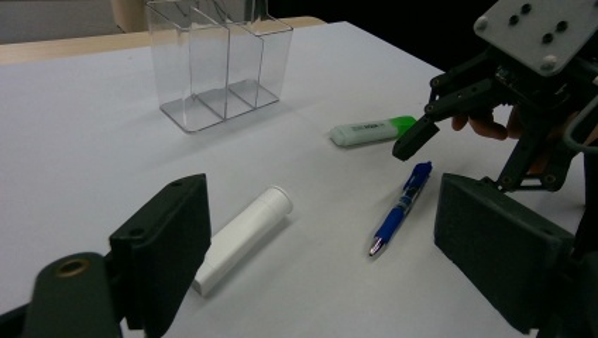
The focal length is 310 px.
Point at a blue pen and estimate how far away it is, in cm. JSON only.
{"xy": [413, 186], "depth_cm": 28.9}
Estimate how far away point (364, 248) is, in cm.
23.8
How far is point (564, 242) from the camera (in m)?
0.06
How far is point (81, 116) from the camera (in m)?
0.28
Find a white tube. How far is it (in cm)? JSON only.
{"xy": [255, 221], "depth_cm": 21.1}
